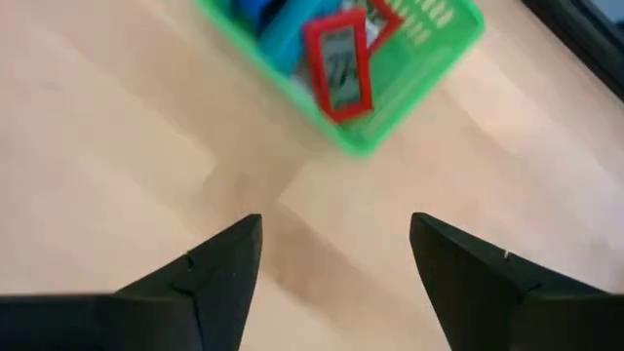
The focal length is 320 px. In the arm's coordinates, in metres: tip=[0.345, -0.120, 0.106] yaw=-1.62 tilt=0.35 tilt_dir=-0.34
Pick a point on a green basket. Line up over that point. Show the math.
Green basket: at (443, 27)
Going straight down, the gripper lands at: (307, 195)
Error right in the image ≈ 0.083 m
Error up in the image ≈ 0.110 m
Image right, in the arm's axes = (cos(yaw), sin(yaw)) = (cos(-1.62), sin(-1.62)) = (-0.049, -0.999)
Image up, in the arm's axes = (-sin(yaw), cos(yaw)) = (0.999, -0.049)
Move = error right × image right + error up × image up = 0.083 × (-0.049, -0.999) + 0.110 × (0.999, -0.049) = (0.106, -0.088) m
Target = tip + move = (0.345, -0.120) + (0.106, -0.088) = (0.451, -0.208) m
Distance to move = √(0.106² + (-0.088)²) = 0.138 m
Lined up already (within 0.02 m)? 0.138 ≥ 0.02, so no
